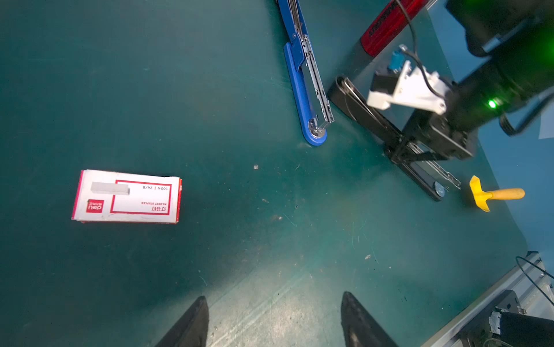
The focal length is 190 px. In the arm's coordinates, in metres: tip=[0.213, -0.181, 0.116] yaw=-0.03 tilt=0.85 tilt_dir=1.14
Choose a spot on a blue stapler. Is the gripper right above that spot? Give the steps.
Blue stapler: pixel (312, 103)
Spot straight below the gripper: (227, 274)
Gap right in the image ≈ 0.091 m
Gap up in the image ≈ 0.189 m
Image right, in the arm's axes = (cos(yaw), sin(yaw)) = (cos(-0.03), sin(-0.03)) = (1.000, -0.030)
Image up, in the arm's axes = (-sin(yaw), cos(yaw)) = (0.030, 1.000)
Move = gap right × image right + gap up × image up = 0.091 × (1.000, -0.030) + 0.189 × (0.030, 1.000) = (0.097, 0.186) m
Target = tip + move = (0.213, -0.181) + (0.097, 0.186) = (0.310, 0.005) m
Length of the move = √(0.097² + 0.186²) = 0.210 m
Lined up (within 0.02 m)? 0.210 ≥ 0.02, so no
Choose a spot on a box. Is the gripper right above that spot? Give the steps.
Box: pixel (116, 197)
Spot straight below the gripper: (227, 274)
Gap right in the image ≈ -0.095 m
Gap up in the image ≈ 0.059 m
Image right, in the arm's axes = (cos(yaw), sin(yaw)) = (cos(-0.03), sin(-0.03)) = (1.000, -0.030)
Image up, in the arm's axes = (-sin(yaw), cos(yaw)) = (0.030, 1.000)
Move = gap right × image right + gap up × image up = -0.095 × (1.000, -0.030) + 0.059 × (0.030, 1.000) = (-0.093, 0.062) m
Target = tip + move = (0.213, -0.181) + (-0.093, 0.062) = (0.120, -0.119) m
Length of the move = √((-0.093)² + 0.062²) = 0.112 m
Lined up (within 0.02 m)? 0.112 ≥ 0.02, so no
